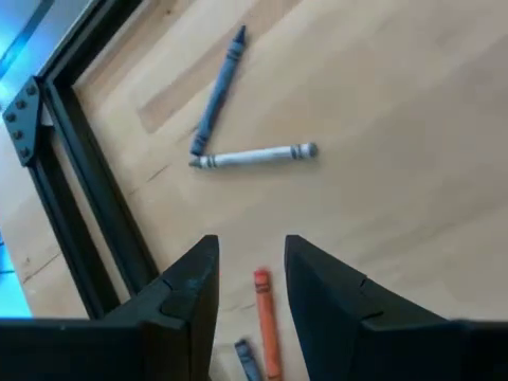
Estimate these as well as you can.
The orange crayon at (x=262, y=287): does the gripper go up or down in its camera picture to point straight at it?
Nudge it down.
Operator here: in the gripper camera, should I jog up or down to aim at the grey-blue crayon at (x=237, y=46)?
Go up.
Robot self-check: advance 7 centimetres in gripper direction; still short of the grey-blue crayon at (x=237, y=46)?
Yes
From the wrist camera, does the orange crayon at (x=262, y=287) show up left or right of the gripper?
Right, judging by the image.
How far forward is the orange crayon at (x=262, y=287), measured from the fingertips along where the gripper points? A rough figure will do.
Around 10 centimetres forward.
